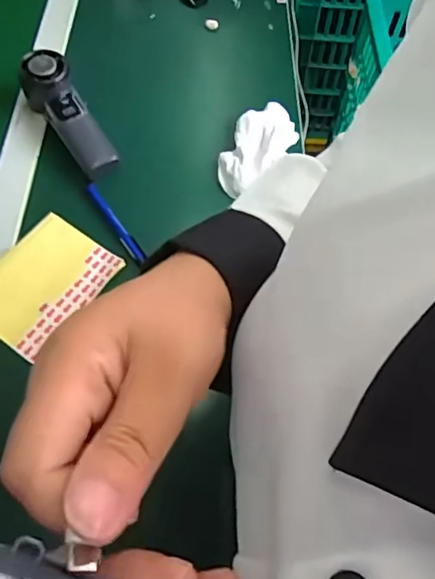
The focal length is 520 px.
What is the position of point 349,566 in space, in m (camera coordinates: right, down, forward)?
(0.039, 0.080, 0.172)

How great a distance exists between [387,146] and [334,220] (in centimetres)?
3.4

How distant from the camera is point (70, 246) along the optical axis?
52.6 cm

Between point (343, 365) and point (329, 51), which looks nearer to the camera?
point (343, 365)

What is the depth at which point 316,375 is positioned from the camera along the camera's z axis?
0.180 meters

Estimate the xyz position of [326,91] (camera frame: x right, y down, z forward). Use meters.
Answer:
(0.198, -0.360, 0.889)

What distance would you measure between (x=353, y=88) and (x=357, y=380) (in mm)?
677

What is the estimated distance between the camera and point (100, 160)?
53.5 centimetres

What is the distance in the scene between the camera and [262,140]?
55.3 cm

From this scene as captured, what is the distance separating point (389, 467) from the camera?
6.32 inches

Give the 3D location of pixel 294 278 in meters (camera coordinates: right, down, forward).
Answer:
(0.028, -0.005, 0.192)

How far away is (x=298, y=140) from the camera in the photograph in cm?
56.7

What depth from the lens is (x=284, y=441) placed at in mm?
192

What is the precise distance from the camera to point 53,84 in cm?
54.3

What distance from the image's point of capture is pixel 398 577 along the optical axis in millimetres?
162

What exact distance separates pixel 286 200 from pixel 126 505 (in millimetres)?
166

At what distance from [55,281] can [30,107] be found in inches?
8.91

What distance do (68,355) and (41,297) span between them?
0.350m
